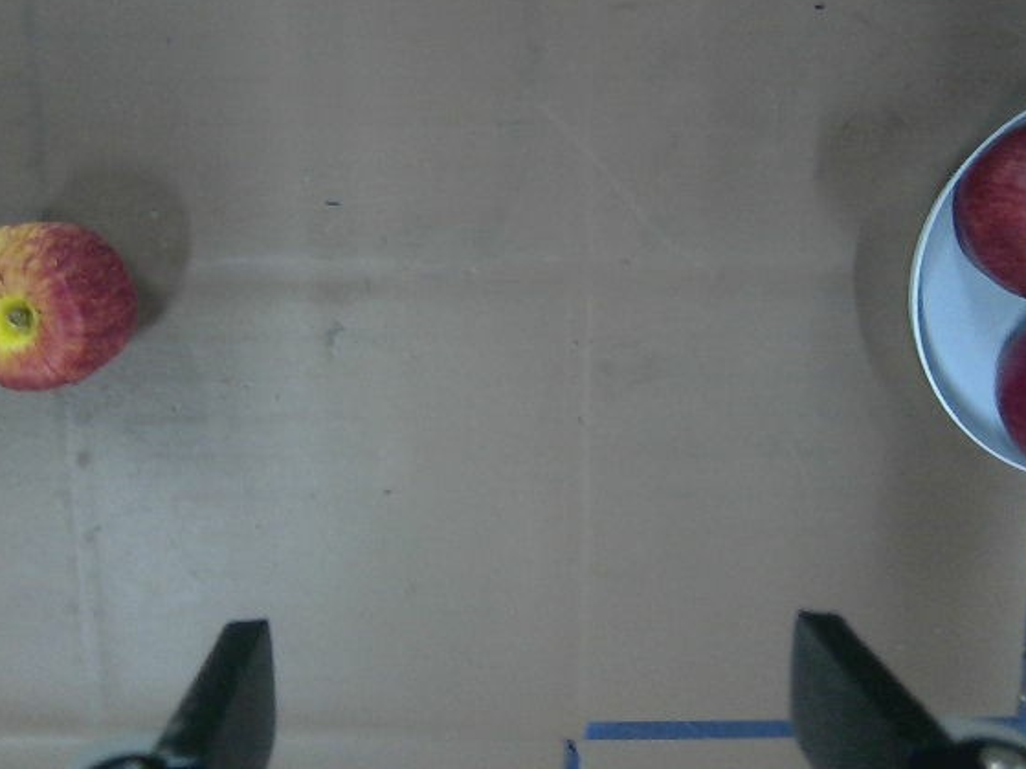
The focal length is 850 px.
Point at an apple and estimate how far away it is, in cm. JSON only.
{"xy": [43, 292], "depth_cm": 33.9}
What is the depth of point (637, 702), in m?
0.435
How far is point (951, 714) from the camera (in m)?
0.437
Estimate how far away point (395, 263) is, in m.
0.399
